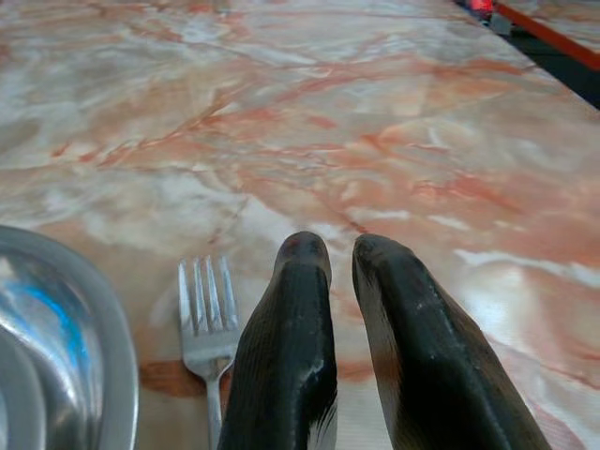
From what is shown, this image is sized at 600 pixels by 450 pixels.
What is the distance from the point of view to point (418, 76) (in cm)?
39.5

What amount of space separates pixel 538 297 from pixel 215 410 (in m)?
0.15

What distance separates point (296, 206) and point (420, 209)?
7.4cm

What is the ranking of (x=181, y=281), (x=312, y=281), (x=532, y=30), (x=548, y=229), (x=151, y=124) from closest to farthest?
1. (x=312, y=281)
2. (x=181, y=281)
3. (x=548, y=229)
4. (x=151, y=124)
5. (x=532, y=30)

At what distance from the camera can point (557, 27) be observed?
0.58 meters

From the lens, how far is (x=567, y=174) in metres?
0.26

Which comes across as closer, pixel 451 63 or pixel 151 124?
pixel 151 124

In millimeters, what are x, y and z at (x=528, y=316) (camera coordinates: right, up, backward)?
(102, -42, -171)

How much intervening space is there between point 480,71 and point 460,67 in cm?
2.1

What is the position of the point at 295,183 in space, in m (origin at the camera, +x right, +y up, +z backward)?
(-0.004, 0.026, -0.241)

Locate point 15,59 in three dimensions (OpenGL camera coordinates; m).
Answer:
(-0.297, 0.170, -0.388)

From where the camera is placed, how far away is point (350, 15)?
58.1cm

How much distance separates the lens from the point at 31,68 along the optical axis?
0.37 meters

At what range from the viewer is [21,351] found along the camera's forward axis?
11.8cm

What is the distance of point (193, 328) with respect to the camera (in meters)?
0.16

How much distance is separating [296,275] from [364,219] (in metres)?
0.15

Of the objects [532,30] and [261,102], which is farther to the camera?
[532,30]

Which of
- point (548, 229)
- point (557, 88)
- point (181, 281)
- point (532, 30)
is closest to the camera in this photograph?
point (181, 281)

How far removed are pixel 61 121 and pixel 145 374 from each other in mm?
240

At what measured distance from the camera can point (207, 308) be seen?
0.17 m

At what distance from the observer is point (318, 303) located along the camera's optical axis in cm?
6.8

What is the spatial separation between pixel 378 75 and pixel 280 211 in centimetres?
24.5

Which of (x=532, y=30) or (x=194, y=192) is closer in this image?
(x=194, y=192)
